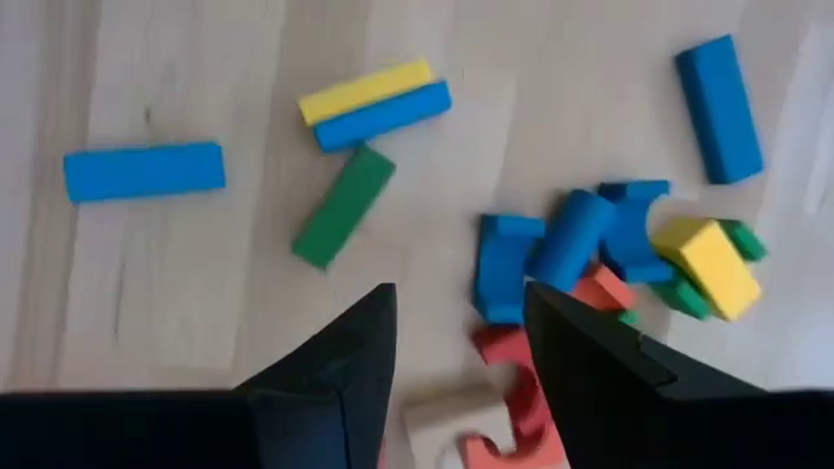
**Viewed from the camera, which direction does the red arch block at (502,345) move if it trades places with the green block at (331,226): left or right?**
Left.

**Rotating the picture 90 degrees counterclockwise, which would sit farther right, the red arch block at (502,345) or the green block at (331,226)?**
The red arch block.

**Once the picture is given a quarter turn to the left, is the red arch block at (502,345) positioned lower or higher than the green block at (331,226)?**
Higher.

**In top-left-origin pixel coordinates, is the y of the green block at (331,226) minus the y of the red arch block at (502,345) negative or positive?**
Negative.

